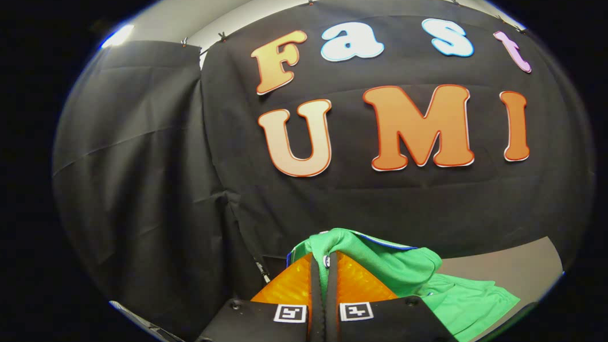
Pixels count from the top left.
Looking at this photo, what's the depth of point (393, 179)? 59.9cm
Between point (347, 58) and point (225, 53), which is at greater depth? point (225, 53)
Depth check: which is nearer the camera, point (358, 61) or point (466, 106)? point (466, 106)
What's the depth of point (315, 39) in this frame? 57.9cm
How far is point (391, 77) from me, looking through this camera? 50.8cm
